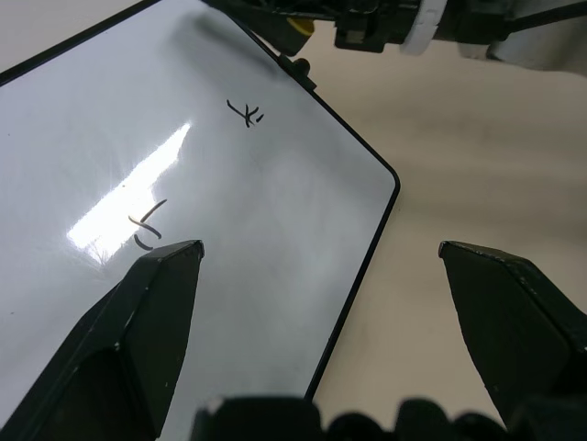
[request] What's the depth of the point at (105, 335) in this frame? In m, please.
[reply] 0.060
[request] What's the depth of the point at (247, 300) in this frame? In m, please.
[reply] 0.174
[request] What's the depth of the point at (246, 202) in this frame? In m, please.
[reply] 0.191
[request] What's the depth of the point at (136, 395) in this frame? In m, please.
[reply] 0.063
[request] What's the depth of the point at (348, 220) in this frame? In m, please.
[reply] 0.223
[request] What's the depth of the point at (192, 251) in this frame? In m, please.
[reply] 0.098
